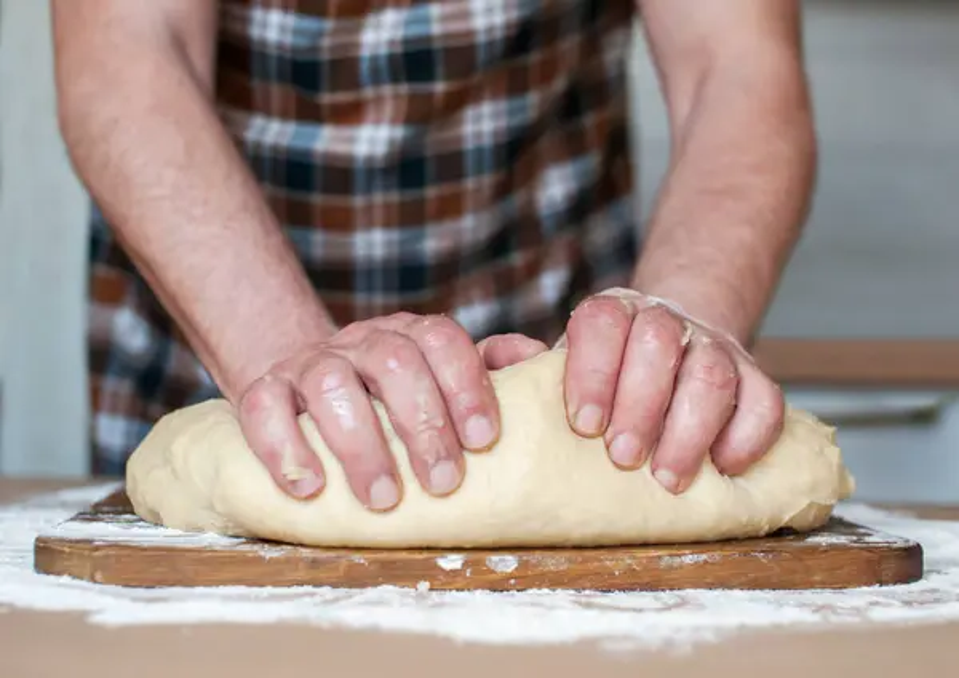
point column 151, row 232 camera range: 86.4 centimetres
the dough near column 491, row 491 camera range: 73.1 centimetres
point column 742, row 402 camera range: 76.5 centimetres
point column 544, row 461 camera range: 74.2 centimetres
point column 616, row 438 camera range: 74.2 centimetres
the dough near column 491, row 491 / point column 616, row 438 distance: 5.5 centimetres
